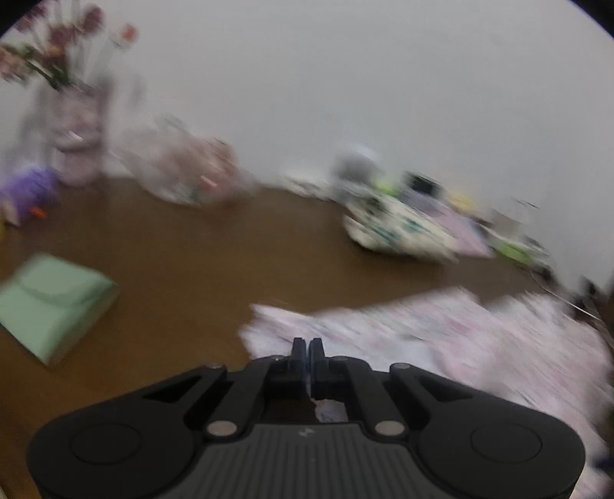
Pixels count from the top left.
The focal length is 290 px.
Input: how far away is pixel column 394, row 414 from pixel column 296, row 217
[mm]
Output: Roughly 427 millimeters.
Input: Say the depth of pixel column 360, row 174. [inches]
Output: I'd say 21.9 inches.
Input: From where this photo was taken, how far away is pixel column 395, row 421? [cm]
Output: Roughly 6.3 centimeters.
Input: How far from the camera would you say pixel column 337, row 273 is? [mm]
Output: Estimated at 339 millimeters.
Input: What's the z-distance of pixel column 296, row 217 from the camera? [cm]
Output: Looks like 46.9 centimeters.
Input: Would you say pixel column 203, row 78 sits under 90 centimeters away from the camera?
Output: yes
